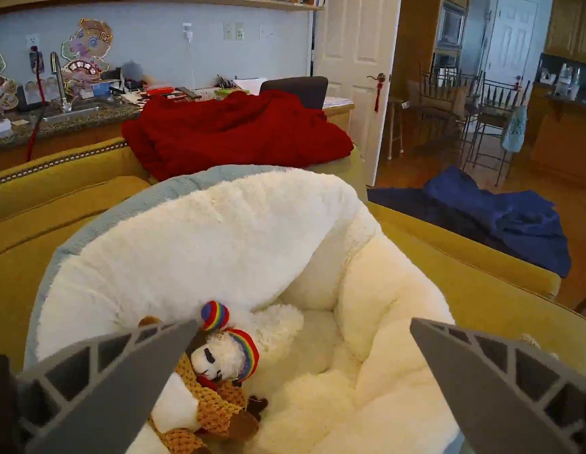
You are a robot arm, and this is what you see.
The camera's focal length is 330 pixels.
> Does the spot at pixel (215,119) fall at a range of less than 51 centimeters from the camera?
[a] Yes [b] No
b
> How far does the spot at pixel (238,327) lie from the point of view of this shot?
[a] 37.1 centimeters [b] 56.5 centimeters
a
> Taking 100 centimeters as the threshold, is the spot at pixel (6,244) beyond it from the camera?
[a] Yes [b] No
b
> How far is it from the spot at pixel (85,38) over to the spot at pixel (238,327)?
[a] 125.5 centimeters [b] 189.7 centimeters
b
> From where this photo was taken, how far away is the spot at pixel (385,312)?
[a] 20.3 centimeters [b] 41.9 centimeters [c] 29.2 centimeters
b
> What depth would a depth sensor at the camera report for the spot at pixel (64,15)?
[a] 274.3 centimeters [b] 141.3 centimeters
b
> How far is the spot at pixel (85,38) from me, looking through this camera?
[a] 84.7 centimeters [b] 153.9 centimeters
b
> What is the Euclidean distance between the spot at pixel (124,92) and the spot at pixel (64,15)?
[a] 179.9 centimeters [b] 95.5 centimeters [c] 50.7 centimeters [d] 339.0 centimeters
c
